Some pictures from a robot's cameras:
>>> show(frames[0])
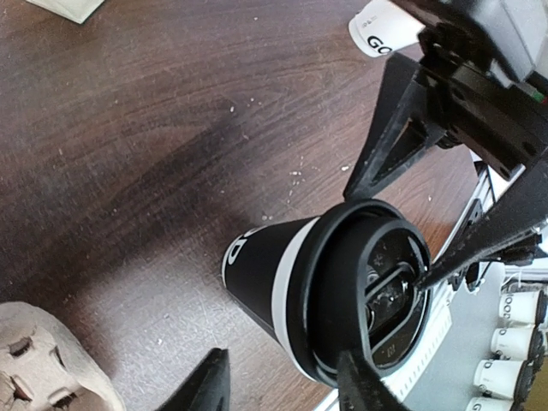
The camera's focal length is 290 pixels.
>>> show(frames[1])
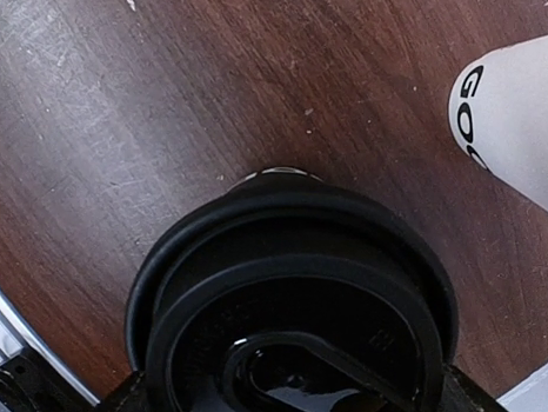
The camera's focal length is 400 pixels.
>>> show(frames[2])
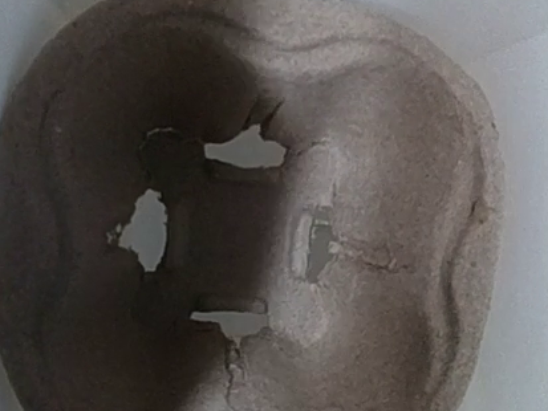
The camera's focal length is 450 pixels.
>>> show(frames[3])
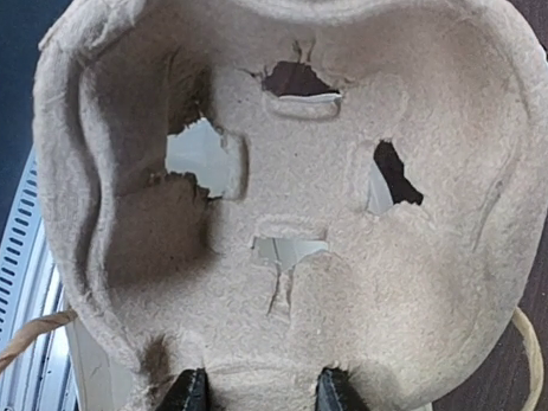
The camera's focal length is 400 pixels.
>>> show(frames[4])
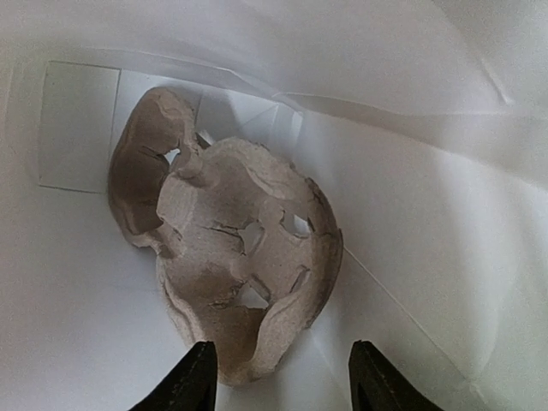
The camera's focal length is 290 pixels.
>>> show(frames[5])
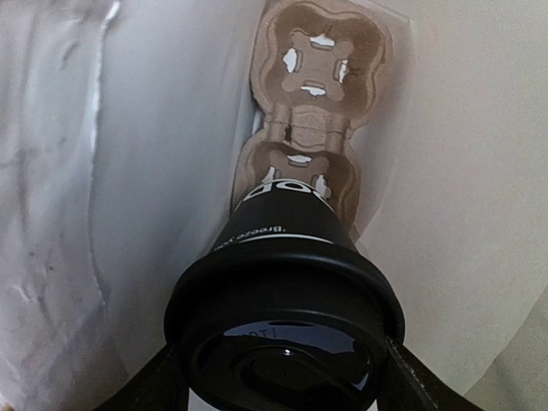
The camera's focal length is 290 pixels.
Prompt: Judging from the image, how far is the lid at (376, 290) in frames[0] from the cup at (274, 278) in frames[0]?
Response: roughly 4.2 centimetres

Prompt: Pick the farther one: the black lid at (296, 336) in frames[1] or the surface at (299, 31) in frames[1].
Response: the surface at (299, 31) in frames[1]

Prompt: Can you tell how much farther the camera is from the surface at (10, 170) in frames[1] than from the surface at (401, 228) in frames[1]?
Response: roughly 10.3 centimetres

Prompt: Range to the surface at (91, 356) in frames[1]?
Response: roughly 23.3 centimetres

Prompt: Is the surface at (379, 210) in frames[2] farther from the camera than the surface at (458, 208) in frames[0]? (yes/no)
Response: no

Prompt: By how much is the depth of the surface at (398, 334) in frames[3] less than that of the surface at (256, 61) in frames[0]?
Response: 14.0 centimetres

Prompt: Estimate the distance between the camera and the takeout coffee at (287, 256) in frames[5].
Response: roughly 8.0 centimetres

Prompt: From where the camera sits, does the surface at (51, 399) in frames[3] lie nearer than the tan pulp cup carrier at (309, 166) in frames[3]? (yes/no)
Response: no

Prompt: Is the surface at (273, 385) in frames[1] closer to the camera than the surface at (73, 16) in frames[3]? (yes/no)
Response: no

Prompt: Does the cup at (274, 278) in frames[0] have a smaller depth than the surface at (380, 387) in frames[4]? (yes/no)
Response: no

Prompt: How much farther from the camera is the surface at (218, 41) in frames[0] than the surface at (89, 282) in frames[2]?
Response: 11.6 centimetres

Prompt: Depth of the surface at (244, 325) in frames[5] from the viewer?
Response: roughly 7.4 centimetres

